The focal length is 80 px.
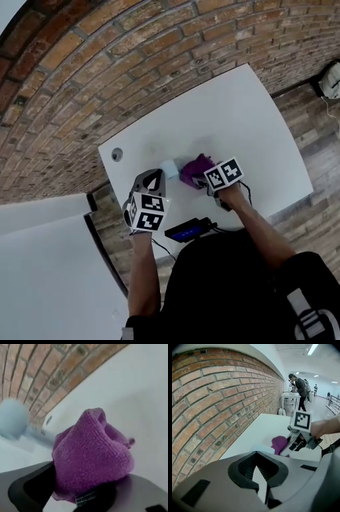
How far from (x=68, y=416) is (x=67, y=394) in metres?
0.150

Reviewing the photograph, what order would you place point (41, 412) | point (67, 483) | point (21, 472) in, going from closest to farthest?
point (21, 472)
point (67, 483)
point (41, 412)

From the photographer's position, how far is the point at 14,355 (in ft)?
0.589

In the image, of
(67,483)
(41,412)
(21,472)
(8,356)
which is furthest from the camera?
(41,412)

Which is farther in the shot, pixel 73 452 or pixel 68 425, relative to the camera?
pixel 68 425

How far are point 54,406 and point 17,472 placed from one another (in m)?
0.461

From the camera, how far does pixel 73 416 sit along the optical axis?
284 millimetres

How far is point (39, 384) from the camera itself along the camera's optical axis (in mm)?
323

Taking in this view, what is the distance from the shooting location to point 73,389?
35.8cm

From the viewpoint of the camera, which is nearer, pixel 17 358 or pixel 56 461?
pixel 56 461

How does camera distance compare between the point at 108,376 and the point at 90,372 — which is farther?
the point at 90,372

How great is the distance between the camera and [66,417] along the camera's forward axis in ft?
1.043

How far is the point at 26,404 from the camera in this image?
1.468ft

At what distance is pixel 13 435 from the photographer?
89mm

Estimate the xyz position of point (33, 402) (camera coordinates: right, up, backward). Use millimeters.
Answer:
(-317, 165, -427)

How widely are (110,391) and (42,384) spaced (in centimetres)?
32.2

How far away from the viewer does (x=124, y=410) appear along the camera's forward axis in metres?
0.162

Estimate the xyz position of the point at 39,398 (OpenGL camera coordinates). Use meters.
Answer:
(-0.255, 0.174, -0.403)

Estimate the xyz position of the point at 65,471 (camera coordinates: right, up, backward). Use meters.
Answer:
(-0.017, -0.047, -0.079)

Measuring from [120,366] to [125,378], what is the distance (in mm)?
59

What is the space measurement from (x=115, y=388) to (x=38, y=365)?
0.319 meters

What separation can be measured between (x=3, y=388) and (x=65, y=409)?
0.451m

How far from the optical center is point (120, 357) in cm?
20.6
